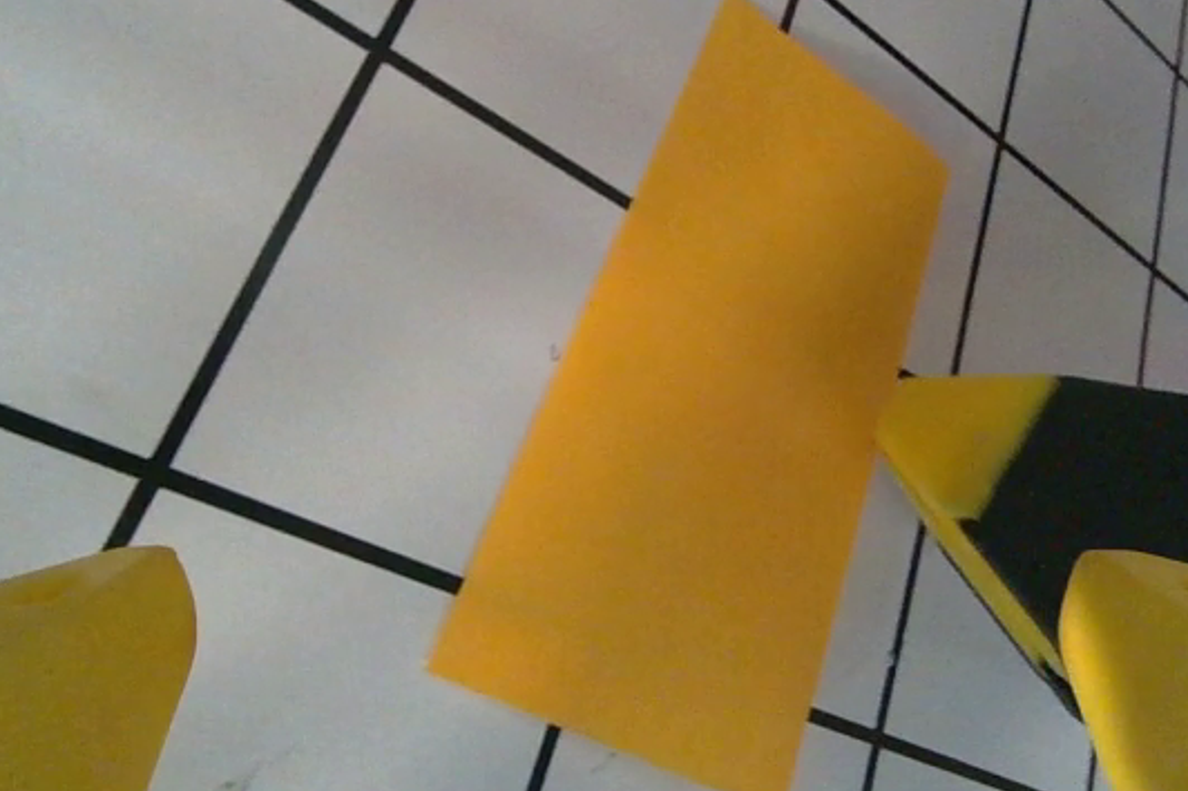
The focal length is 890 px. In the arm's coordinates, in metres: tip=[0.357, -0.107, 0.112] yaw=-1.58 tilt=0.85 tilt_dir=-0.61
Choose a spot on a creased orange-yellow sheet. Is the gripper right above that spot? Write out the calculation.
Creased orange-yellow sheet: at (648, 595)
Going straight down, the gripper lands at: (347, 528)
Offset right in the image ≈ 0.073 m
Offset up in the image ≈ -0.019 m
Image right, in the arm's axes = (cos(yaw), sin(yaw)) = (cos(-1.58), sin(-1.58)) = (-0.009, -1.000)
Image up, in the arm's axes = (-sin(yaw), cos(yaw)) = (1.000, -0.009)
Move = offset right × image right + offset up × image up = 0.073 × (-0.009, -1.000) + (-0.019) × (1.000, -0.009) = (-0.020, -0.073) m
New position = tip + move = (0.357, -0.107) + (-0.020, -0.073) = (0.337, -0.180) m
Length of the move = √((-0.020)² + (-0.073)²) = 0.076 m
Lined up (within 0.02 m)? 0.076 ≥ 0.02, so no
